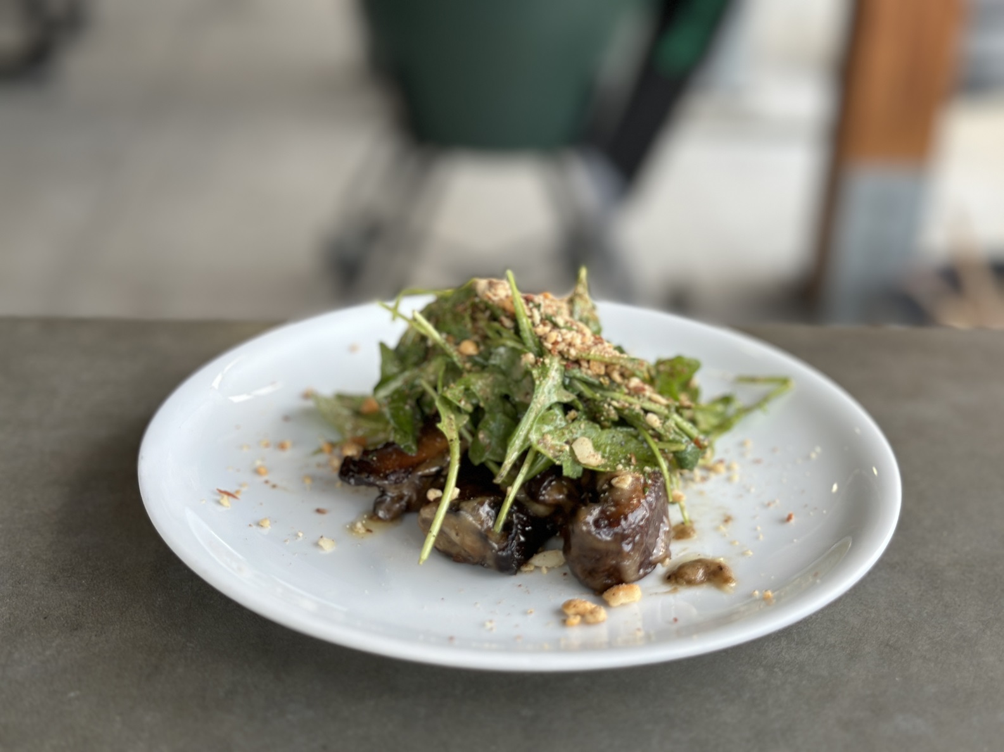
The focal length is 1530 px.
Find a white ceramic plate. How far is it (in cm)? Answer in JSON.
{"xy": [476, 599], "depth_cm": 49.0}
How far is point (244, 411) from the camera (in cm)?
58.5
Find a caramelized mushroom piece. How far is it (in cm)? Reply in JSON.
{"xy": [480, 533], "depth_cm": 50.1}
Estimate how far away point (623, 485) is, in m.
0.51
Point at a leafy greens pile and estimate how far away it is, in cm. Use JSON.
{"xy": [535, 393], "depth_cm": 53.0}
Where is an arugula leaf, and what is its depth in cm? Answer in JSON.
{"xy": [453, 440], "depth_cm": 52.9}
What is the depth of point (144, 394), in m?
0.65
